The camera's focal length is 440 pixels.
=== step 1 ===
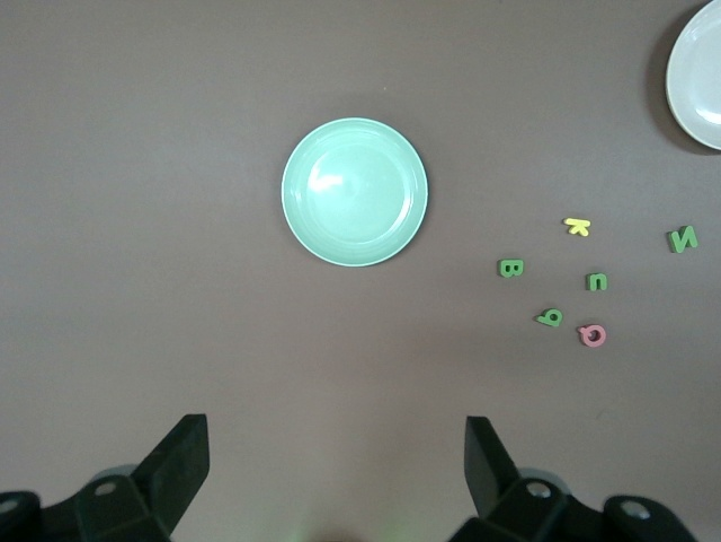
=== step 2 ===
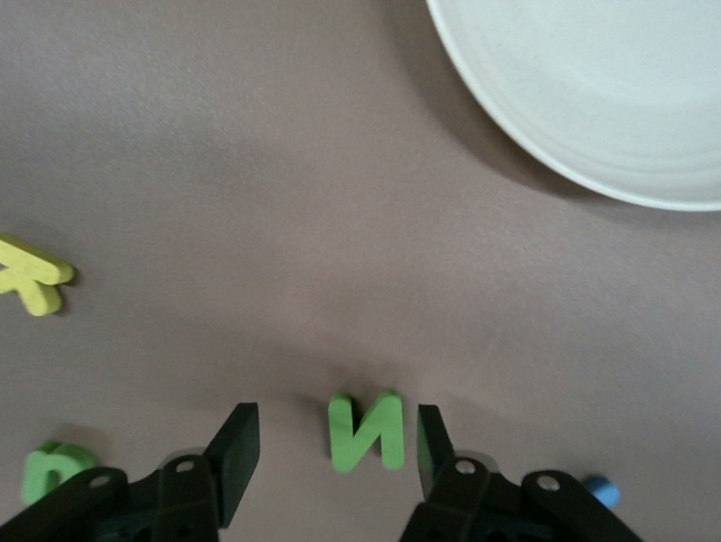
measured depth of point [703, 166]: 6.1 in
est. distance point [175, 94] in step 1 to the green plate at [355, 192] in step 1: 11.4 in
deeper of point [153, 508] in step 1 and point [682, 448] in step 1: Point [682, 448] in step 1
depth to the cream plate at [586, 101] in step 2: 6.2 in
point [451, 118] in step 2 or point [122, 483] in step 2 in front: Point [122, 483] in step 2
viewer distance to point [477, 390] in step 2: 7.1 in
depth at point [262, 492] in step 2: 7.3 in
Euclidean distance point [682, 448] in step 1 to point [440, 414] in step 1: 14.5 in
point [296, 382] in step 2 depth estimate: 7.1 in
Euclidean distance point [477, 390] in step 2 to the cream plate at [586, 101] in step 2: 4.7 in
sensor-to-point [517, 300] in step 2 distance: 6.9 in
